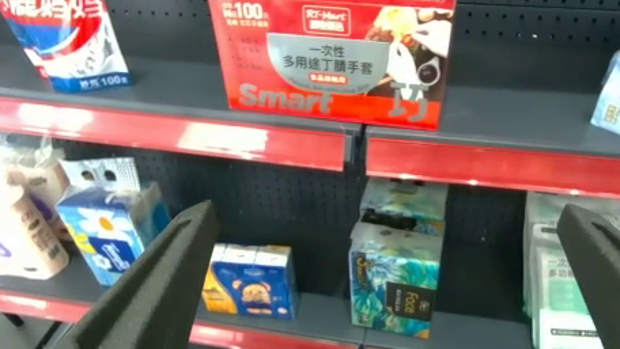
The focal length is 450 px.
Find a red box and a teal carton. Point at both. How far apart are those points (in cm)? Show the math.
Red box: at (331, 53), depth ≈ 44.2 cm
Teal carton: at (396, 257), depth ≈ 62.9 cm
Difference in the image plane ≈ 22.4 cm
Depth difference = 62.9 - 44.2 = 18.7 cm
Straight-line distance = √(difference in the image plane² + depth difference²) = √(22.4² + 18.7²) = 29.2 cm
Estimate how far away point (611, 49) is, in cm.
63.3
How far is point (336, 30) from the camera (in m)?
0.43
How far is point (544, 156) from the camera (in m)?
0.45
